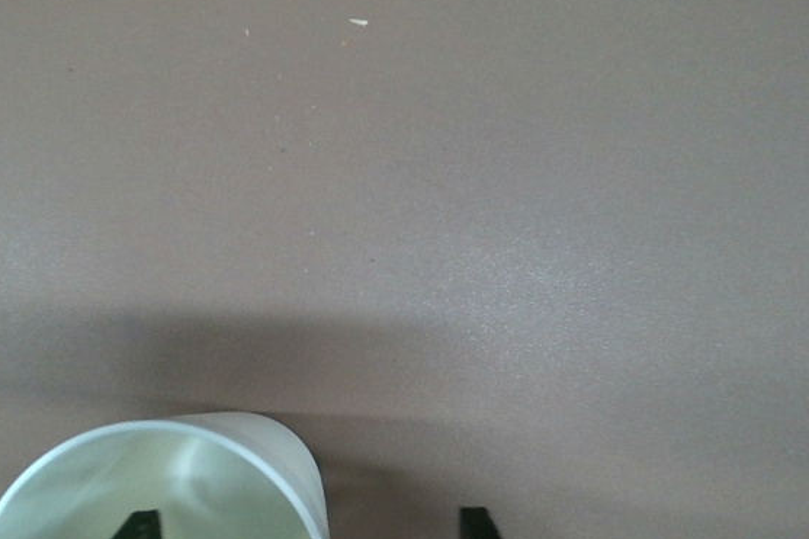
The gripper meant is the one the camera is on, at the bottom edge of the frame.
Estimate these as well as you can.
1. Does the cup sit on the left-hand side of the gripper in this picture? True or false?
True
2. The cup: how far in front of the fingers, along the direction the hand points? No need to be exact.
Still 3 centimetres.
